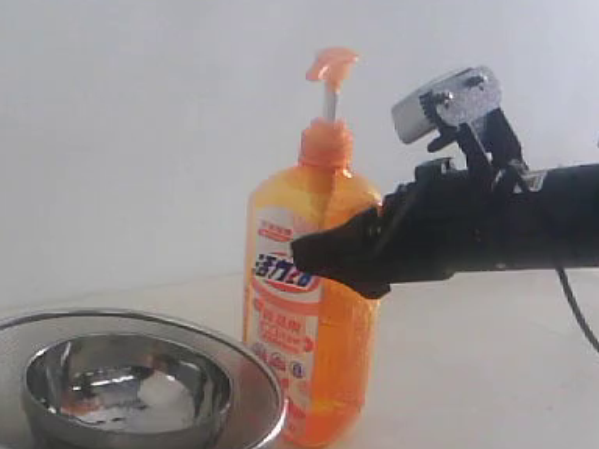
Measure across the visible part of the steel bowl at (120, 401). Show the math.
True size ~ 13.2 cm
Opposite edges: (24, 401), (230, 401)
Size in the image = 230 - 24 = 206 px
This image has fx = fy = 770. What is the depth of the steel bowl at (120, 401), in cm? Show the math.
Depth = focal length * true size / size in the image = 770 * 13.2 / 206 = 49.3 cm
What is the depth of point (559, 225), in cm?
41.6
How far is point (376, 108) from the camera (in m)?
0.936
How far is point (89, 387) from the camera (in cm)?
54.3
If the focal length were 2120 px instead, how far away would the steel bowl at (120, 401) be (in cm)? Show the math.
Depth = focal length * true size / size in the image = 2120 * 13.2 / 206 = 135.8 cm
